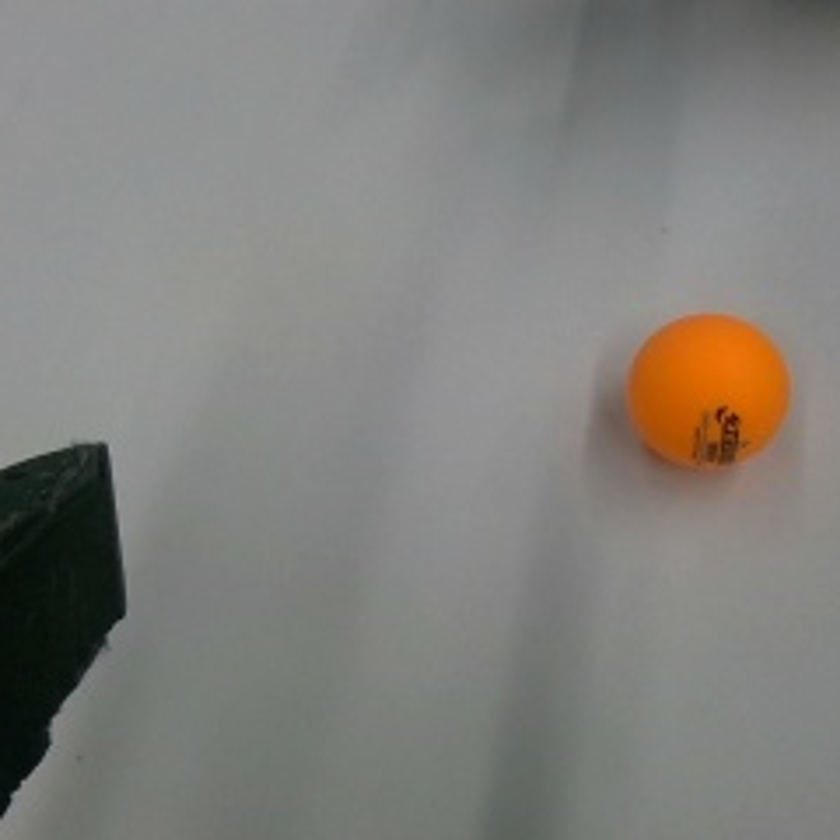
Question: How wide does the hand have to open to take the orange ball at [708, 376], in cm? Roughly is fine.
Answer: ~4 cm

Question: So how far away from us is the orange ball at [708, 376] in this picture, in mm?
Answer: ~182 mm

